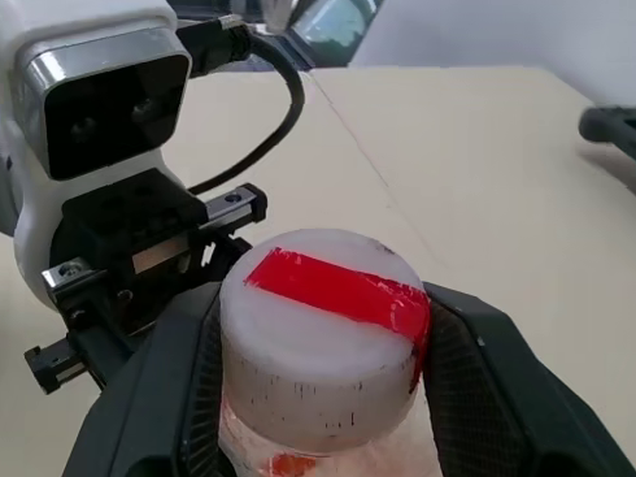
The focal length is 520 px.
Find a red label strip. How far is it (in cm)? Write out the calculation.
Location: (367, 298)
Opposite edges: (273, 249), (426, 343)
Size in the image = sqrt((426 - 273)**2 + (343 - 249)**2) = 180 px
Physical size ~ 3.2 cm
Distance = focal length * physical size / size in the image = 520 * 3.2 / 180 = 9.2 cm
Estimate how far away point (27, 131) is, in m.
0.145
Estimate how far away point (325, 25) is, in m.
1.011
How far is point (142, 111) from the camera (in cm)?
15.1
